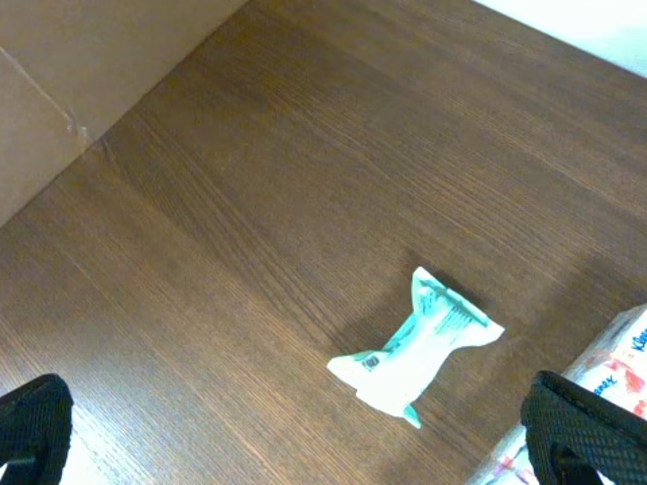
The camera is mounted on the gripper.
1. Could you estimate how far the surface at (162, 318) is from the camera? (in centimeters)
41.2 cm
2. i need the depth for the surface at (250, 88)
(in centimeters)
50.6 cm
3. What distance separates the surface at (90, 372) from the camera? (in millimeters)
400 mm
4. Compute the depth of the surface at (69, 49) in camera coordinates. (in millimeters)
414 mm
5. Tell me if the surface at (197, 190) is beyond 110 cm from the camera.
No
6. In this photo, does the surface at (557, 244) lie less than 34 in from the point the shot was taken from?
Yes
